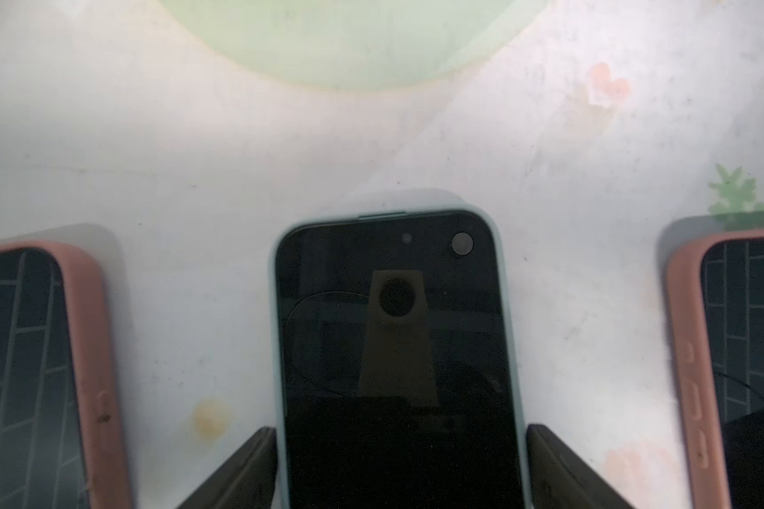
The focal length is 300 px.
[request] Find the offset of the pale-cased phone at column 396, row 346 from the fingertip point, expressed in the gripper frame.
[reply] 0.2 cm to the left, 2.4 cm up, 1.0 cm forward
